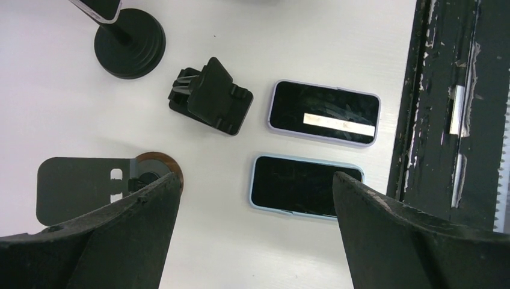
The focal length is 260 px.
what depth is the black folding phone stand located at (206, 97) at
I need it in inches. No need to be exact. Leave out the unit.
12

is the black folding phone stand located at (206, 97) on the gripper's right side
Answer yes or no.
no

